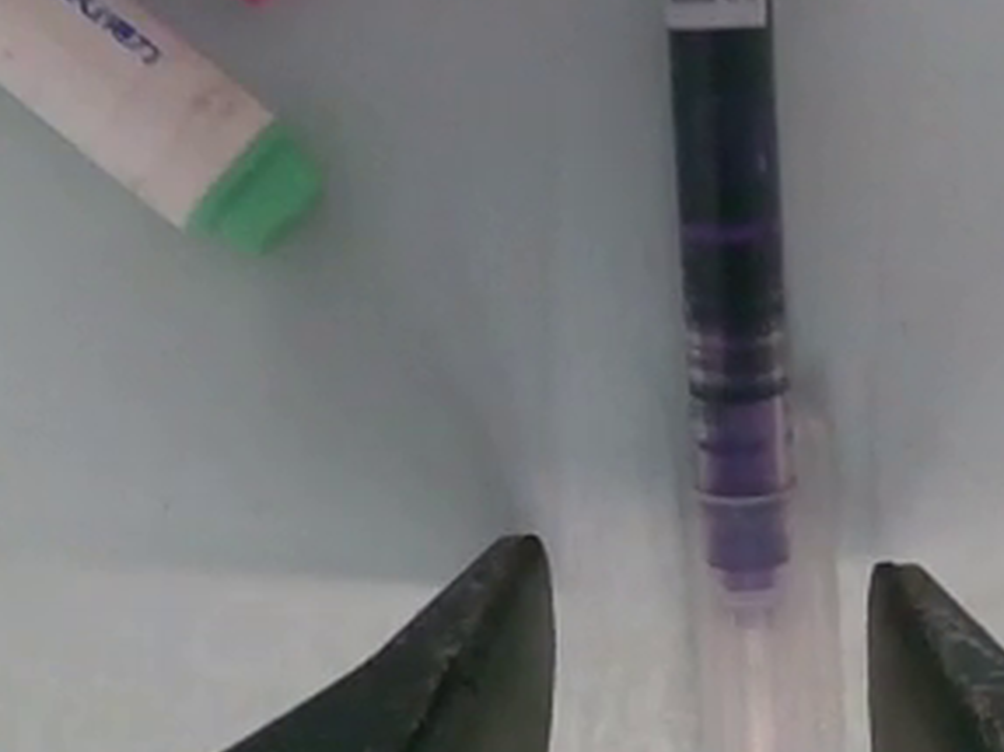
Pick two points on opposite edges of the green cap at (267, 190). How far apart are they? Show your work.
Physical size ≈ 1.0 cm
Endpoints: (220, 237), (302, 156)
Size in pixels = √((302 − 220)² + (237 − 156)²) = 115 px
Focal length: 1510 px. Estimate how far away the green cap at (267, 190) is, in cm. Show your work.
Distance from the camera = focal length × physical size ÷ size in pixels = 1510 × 1.0 ÷ 115 = 13.1 cm
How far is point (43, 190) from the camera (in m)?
0.137
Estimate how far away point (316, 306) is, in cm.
14.3
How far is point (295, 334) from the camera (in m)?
0.144
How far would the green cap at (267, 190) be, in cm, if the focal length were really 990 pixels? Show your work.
Distance from the camera = focal length × physical size ÷ size in pixels = 990 × 1.0 ÷ 115 = 8.6 cm
